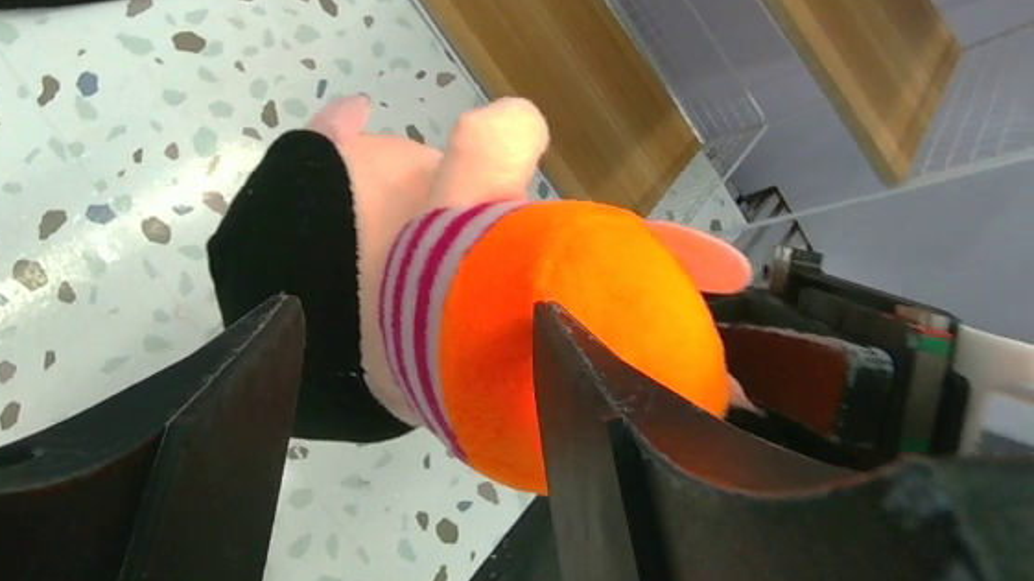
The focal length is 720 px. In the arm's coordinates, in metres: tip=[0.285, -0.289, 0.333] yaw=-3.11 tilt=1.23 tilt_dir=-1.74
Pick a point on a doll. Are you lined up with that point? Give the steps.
Doll: pixel (417, 255)
Going straight down, the gripper lands at: (155, 394)
Offset right in the image ≈ 0.011 m
Offset up in the image ≈ 0.018 m
Image right, in the arm's axes = (cos(yaw), sin(yaw)) = (cos(-3.11), sin(-3.11)) = (-1.000, -0.032)
Image up, in the arm's axes = (-sin(yaw), cos(yaw)) = (0.032, -1.000)
Move = offset right × image right + offset up × image up = 0.011 × (-1.000, -0.032) + 0.018 × (0.032, -1.000) = (-0.010, -0.018) m
Goal = tip + move = (0.285, -0.289) + (-0.010, -0.018) = (0.275, -0.307) m
Length of the move = √((-0.010)² + (-0.018)²) = 0.021 m
Lined up (within 0.02 m)? 0.021 ≥ 0.02, so no
